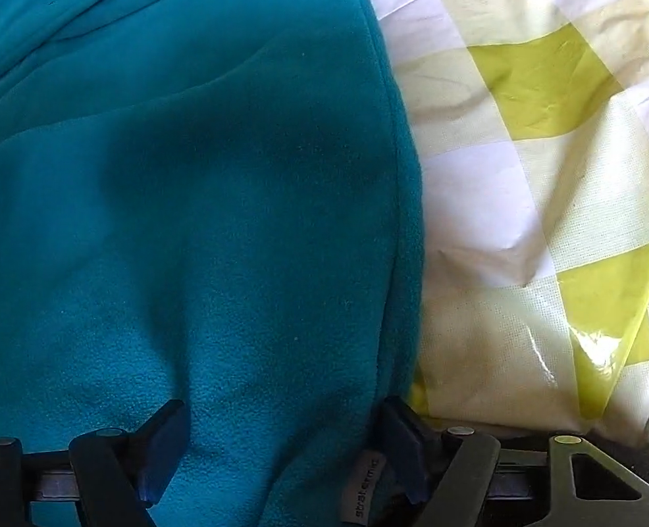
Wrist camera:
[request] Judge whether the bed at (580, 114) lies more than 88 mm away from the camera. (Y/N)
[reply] Y
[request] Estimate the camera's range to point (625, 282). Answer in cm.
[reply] 14 cm
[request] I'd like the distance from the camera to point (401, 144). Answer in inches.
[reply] 6 in
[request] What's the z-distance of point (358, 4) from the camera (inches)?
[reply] 8 in
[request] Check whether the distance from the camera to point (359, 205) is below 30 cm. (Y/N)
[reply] Y
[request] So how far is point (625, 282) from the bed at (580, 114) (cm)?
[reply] 7 cm
